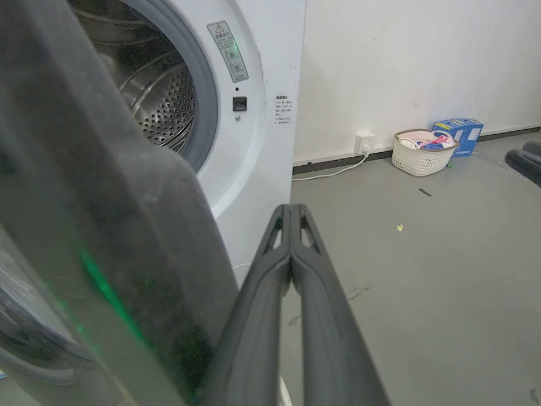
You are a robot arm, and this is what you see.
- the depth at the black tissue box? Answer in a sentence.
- I don't see any black tissue box in this image.
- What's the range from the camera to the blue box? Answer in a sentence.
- The camera is 1.34 m from the blue box.
